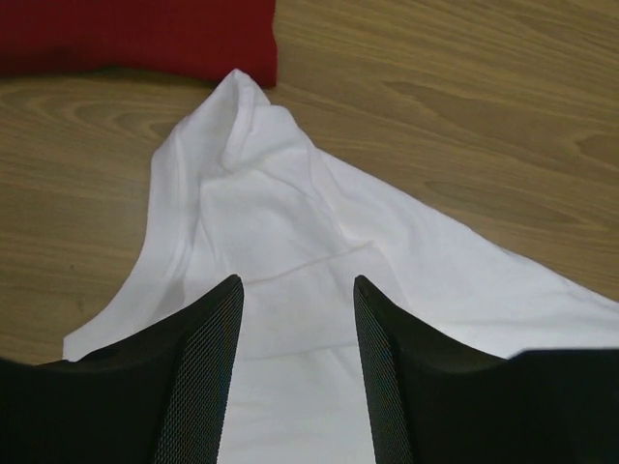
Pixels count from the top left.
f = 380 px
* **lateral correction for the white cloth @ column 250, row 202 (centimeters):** 3.8 to the left
